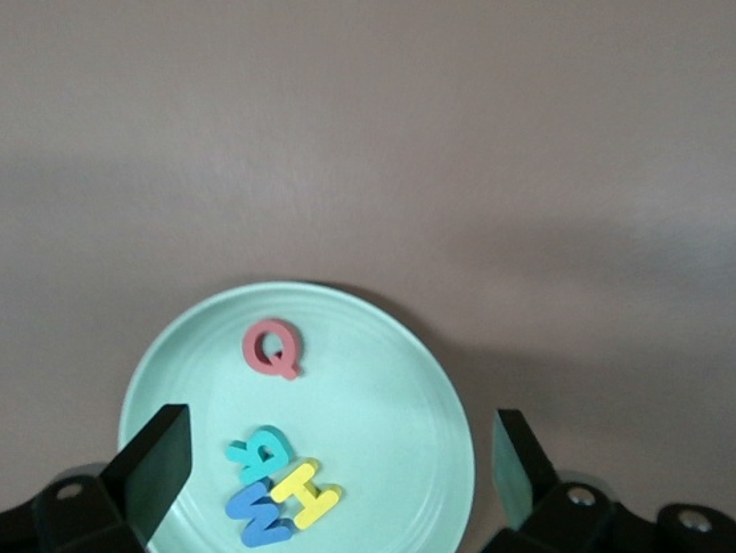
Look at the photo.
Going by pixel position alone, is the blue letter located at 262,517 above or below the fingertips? Below.
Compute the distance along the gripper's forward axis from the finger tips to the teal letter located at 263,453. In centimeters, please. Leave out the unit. 13.0
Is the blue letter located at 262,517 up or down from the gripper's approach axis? down
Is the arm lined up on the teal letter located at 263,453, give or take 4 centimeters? No.
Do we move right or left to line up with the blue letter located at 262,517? left
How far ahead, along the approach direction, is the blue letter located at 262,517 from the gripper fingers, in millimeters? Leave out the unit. 127
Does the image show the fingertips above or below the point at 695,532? Above.
